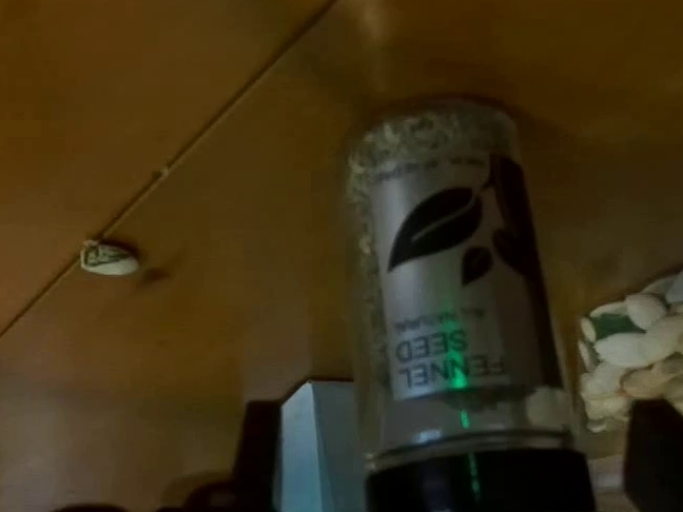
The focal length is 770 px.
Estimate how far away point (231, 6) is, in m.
0.138
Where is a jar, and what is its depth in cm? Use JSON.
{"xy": [463, 416], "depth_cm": 14.3}
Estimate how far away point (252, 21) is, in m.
0.142
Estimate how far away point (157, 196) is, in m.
0.194
